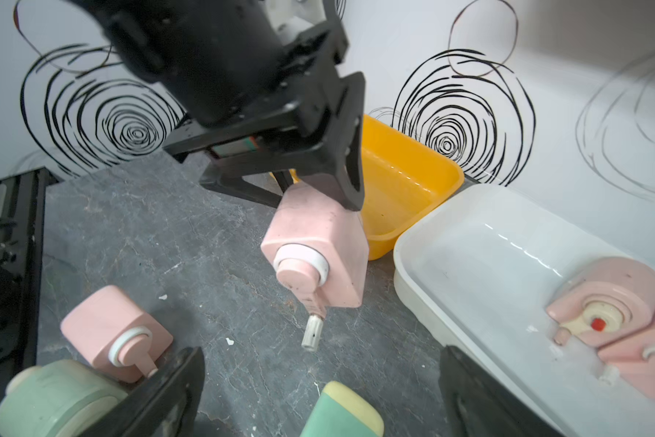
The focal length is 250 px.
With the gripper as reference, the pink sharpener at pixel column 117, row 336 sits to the left.
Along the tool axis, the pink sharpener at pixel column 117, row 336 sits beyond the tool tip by 4 in.
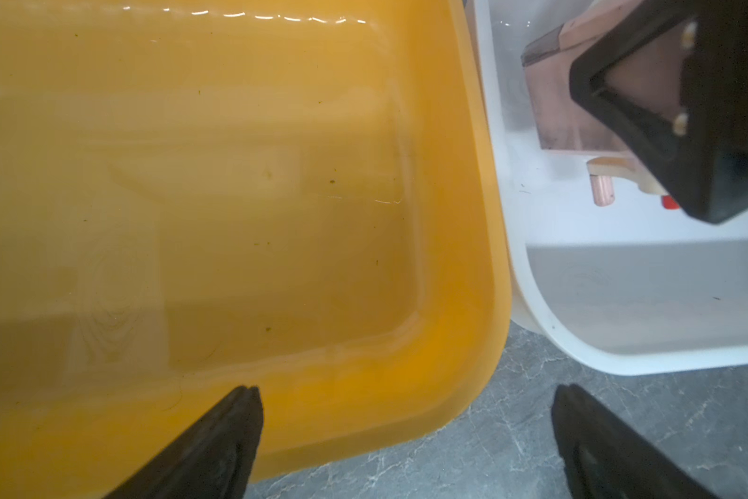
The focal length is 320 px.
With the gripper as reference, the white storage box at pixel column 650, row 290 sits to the right.
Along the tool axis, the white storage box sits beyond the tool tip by 5 in.
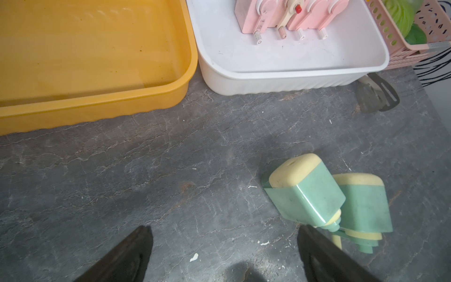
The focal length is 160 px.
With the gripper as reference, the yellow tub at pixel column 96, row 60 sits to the left.
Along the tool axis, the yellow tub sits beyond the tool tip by 8 in.
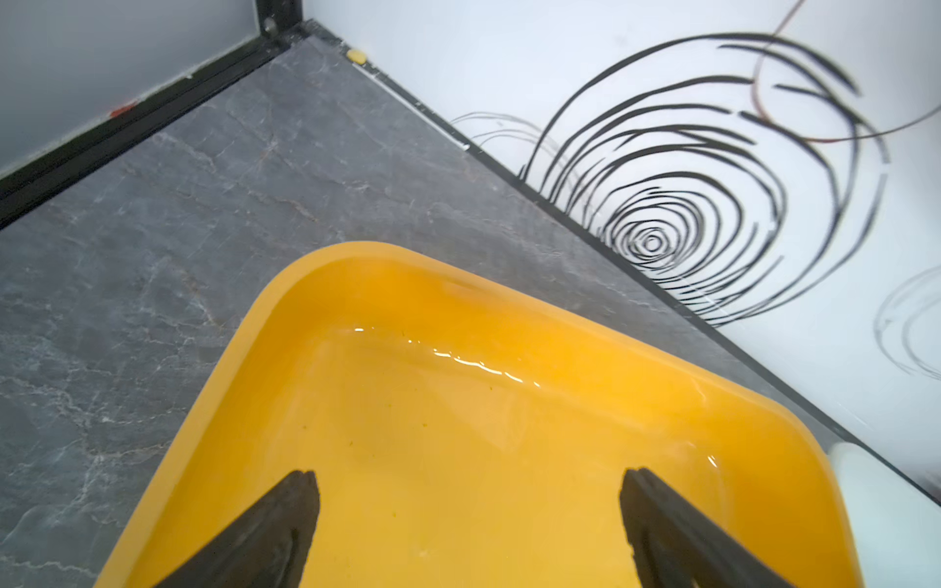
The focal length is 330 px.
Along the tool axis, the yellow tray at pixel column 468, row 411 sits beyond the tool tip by 4 in.
